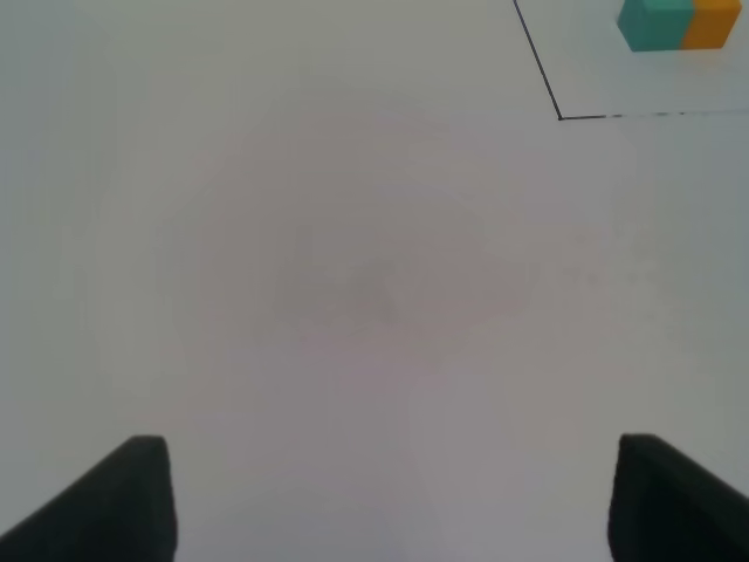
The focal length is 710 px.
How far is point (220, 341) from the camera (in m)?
0.39
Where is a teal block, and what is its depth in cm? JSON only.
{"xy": [651, 24], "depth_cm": 53.9}
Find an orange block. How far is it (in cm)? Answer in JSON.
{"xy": [714, 20], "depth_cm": 54.0}
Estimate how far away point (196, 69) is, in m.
0.52
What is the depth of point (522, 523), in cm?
33.4
